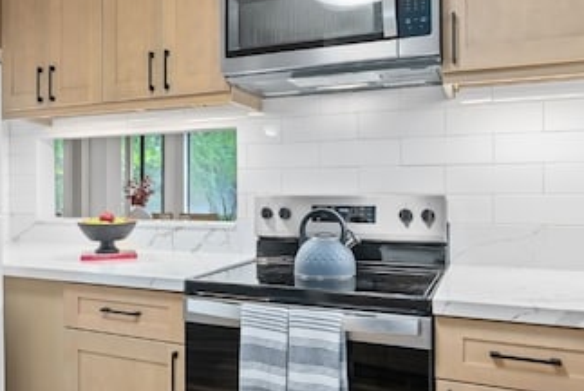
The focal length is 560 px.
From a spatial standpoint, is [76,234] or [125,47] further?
[76,234]

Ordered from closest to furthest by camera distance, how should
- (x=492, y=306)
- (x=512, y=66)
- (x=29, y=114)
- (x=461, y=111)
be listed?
(x=492, y=306) < (x=512, y=66) < (x=461, y=111) < (x=29, y=114)

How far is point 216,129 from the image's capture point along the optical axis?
2.50m

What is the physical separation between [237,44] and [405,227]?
91 cm

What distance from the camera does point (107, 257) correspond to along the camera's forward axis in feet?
7.51

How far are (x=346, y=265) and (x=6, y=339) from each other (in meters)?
1.40

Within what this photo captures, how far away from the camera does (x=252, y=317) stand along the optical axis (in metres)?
1.66

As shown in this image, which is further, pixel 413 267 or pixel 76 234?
pixel 76 234

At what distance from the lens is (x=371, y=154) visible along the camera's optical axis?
7.30 ft

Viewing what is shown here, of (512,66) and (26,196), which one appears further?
(26,196)

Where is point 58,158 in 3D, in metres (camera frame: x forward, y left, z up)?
(2.95, 1.27, 0.20)

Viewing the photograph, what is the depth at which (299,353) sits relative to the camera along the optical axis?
160 centimetres

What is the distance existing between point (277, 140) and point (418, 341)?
1123 mm

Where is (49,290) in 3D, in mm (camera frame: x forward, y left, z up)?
(2056, 915, -356)

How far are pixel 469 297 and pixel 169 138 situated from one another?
1805 millimetres

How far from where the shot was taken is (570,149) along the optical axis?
1.97 meters

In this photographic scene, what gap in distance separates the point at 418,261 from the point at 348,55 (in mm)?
800

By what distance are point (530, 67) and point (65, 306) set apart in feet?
5.80

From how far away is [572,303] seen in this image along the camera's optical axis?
148cm

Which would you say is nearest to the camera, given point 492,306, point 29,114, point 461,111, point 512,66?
point 492,306

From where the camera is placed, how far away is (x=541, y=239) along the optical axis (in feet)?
6.60

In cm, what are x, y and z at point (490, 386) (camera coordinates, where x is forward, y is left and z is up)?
(149, -50, -49)

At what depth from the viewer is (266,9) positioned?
1.96 metres
